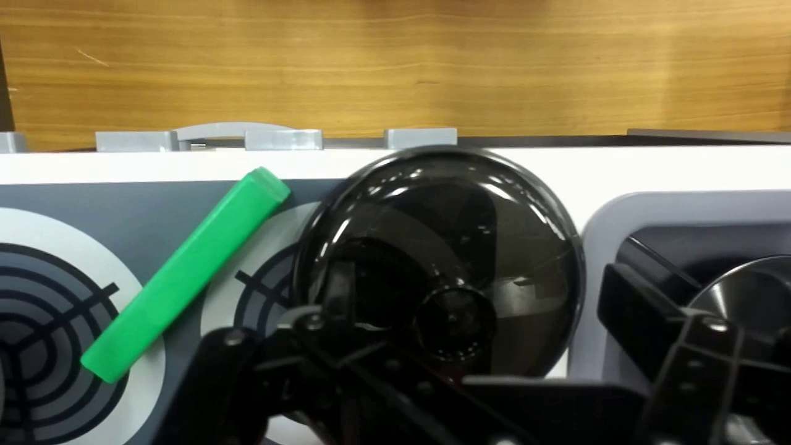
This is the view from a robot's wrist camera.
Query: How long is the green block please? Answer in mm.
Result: around 95 mm
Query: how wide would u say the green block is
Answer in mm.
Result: around 16 mm
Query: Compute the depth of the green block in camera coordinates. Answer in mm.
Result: around 162 mm
